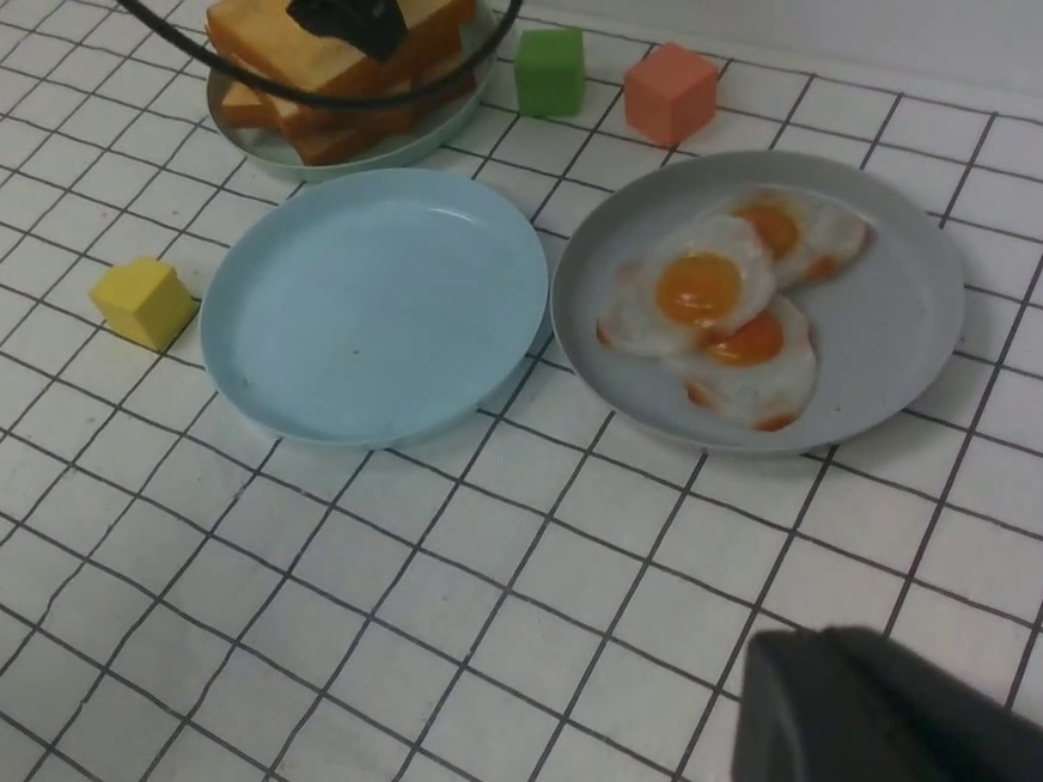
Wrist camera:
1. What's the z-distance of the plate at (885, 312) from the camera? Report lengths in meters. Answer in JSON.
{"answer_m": 0.523}
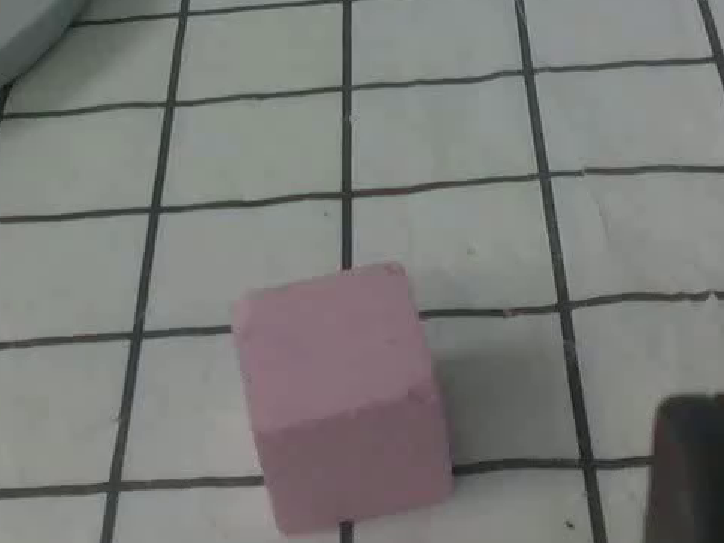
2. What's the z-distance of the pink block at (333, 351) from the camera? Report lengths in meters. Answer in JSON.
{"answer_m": 0.250}
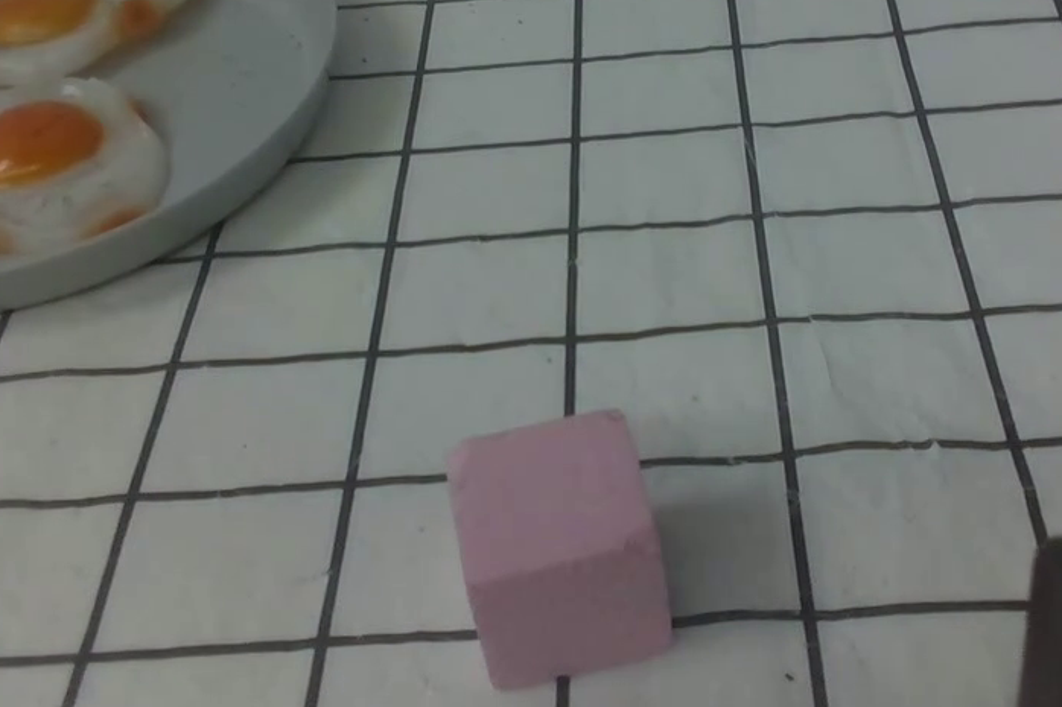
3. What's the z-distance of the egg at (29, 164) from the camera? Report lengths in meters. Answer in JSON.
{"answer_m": 0.384}
